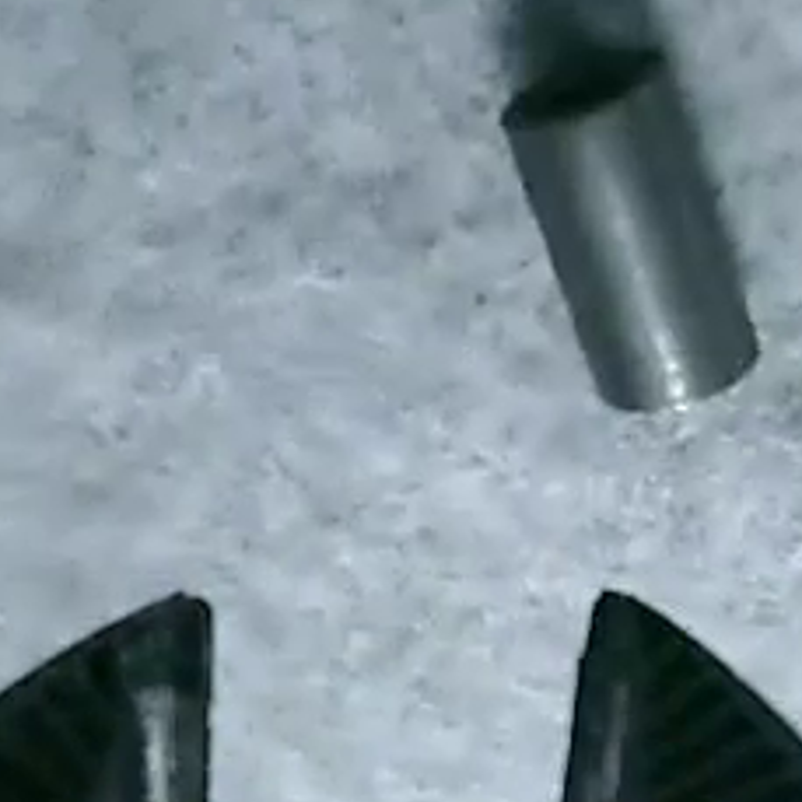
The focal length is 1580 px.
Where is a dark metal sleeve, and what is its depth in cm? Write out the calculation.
Position in the image: (600, 131)
Opposite edges: (575, 58), (695, 402)
Span in pixels = √((695 - 575)² + (402 - 58)²) = 364 px
Actual span ≈ 3.8 cm
Distance = focal length × actual span / span in pixels = 1580 × 3.8 / 364 = 16.5 cm
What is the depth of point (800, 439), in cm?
17.7
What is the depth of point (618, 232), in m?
0.155
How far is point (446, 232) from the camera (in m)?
0.172
